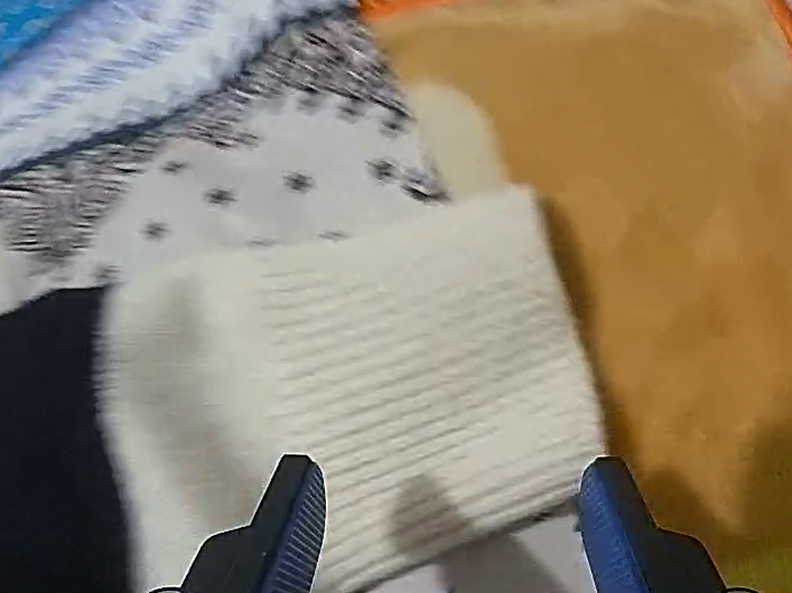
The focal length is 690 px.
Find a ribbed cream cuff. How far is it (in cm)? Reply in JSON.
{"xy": [413, 353], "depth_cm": 15.1}
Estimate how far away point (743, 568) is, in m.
0.122
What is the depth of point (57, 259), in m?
0.200
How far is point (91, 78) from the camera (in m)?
0.248
